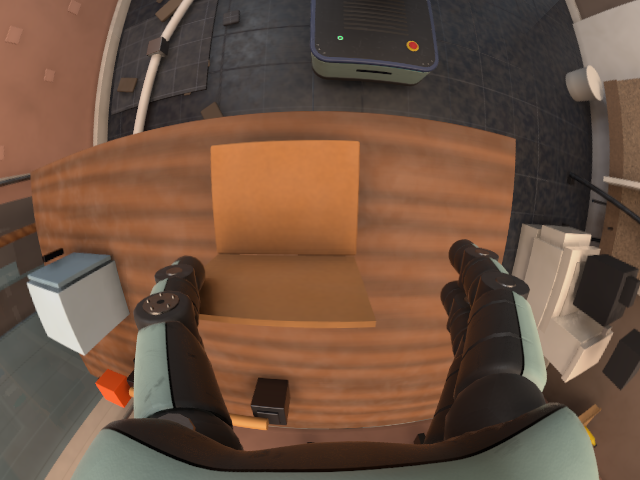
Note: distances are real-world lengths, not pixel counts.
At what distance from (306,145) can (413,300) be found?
271mm

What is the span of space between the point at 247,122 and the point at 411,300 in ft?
1.099

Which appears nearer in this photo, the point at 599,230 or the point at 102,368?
the point at 102,368

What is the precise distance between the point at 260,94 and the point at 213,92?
0.240 meters

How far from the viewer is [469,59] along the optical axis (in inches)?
34.51

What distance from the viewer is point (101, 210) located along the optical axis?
1.011ft

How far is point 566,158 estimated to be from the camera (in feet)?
3.227

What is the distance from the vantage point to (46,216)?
31.0cm

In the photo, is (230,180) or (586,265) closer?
(230,180)

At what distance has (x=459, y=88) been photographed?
0.930m

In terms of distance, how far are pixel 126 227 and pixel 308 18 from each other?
119.5 centimetres

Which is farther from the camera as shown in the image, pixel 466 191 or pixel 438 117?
pixel 438 117

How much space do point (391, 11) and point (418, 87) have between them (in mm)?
399

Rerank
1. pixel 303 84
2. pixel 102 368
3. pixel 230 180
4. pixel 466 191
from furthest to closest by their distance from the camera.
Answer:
pixel 303 84
pixel 102 368
pixel 466 191
pixel 230 180

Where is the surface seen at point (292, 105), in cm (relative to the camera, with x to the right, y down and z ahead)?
(-12.2, -59.5, 98.2)

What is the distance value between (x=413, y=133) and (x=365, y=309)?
245mm

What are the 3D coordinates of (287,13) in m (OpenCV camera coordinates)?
(-0.158, -1.098, 0.839)

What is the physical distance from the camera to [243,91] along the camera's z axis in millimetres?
959

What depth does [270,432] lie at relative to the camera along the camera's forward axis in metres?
1.406

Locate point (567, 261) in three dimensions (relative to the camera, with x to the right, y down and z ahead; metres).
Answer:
(1.170, 0.102, 0.749)

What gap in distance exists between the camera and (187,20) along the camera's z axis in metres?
0.809

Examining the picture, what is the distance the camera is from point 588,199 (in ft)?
3.433

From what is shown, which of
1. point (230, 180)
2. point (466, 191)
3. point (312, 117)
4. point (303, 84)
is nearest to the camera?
point (230, 180)
